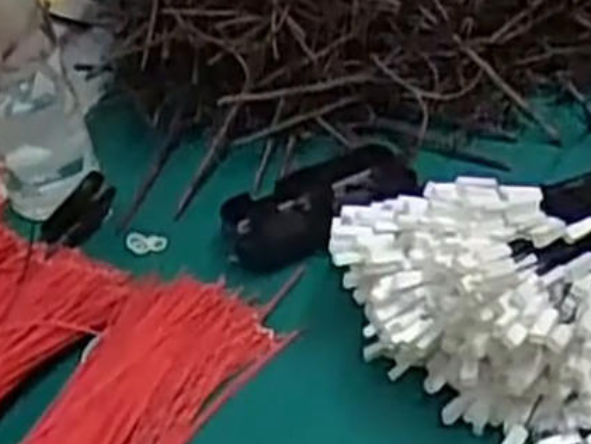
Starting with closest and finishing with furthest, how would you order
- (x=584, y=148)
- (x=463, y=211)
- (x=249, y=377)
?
(x=463, y=211), (x=249, y=377), (x=584, y=148)

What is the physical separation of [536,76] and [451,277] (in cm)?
28.0

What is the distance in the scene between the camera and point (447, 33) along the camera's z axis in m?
0.695

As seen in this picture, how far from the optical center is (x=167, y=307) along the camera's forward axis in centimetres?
60.6

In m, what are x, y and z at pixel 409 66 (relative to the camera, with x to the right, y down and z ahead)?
(0.071, -0.097, 0.693)

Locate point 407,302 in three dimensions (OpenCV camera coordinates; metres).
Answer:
(0.051, 0.036, 0.504)

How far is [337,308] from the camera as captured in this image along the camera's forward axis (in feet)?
1.934

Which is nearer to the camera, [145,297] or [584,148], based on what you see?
[145,297]

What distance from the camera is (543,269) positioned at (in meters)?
0.480

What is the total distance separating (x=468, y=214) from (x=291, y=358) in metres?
0.134

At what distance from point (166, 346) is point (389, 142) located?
20.2 centimetres

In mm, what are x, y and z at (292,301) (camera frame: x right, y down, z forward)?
(-1, 43, 602)

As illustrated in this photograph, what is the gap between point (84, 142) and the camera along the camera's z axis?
0.714 metres

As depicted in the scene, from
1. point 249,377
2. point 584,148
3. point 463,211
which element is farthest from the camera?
point 584,148

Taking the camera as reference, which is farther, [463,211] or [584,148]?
[584,148]

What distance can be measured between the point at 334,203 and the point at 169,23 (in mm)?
152

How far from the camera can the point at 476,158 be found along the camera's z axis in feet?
2.234

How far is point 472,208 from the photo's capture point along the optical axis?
1.606 feet

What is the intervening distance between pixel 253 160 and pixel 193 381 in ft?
0.582

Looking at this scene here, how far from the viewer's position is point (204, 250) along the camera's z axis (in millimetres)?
647

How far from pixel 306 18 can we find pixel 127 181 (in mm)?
151

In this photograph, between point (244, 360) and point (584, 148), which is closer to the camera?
point (244, 360)

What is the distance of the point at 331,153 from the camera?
679 millimetres
